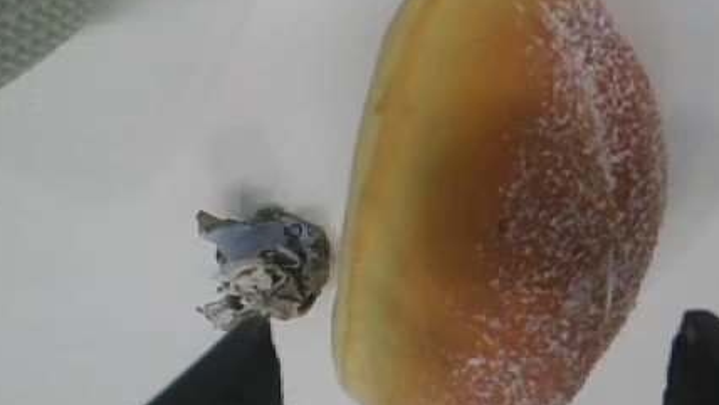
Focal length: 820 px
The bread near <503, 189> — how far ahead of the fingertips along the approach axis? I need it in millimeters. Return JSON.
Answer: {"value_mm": 26}
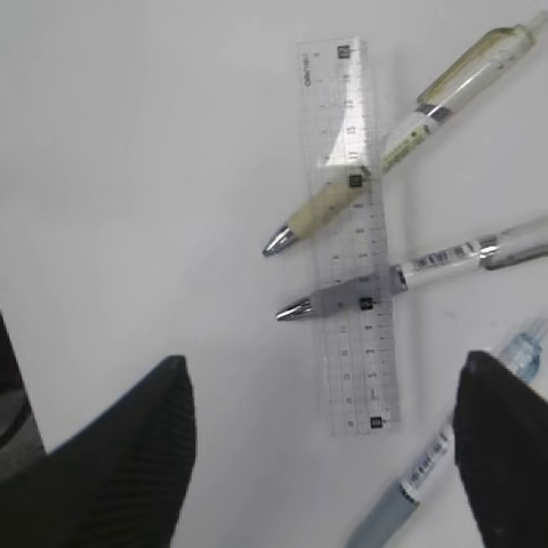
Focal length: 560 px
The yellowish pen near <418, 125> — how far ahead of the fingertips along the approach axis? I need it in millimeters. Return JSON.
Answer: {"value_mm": 121}
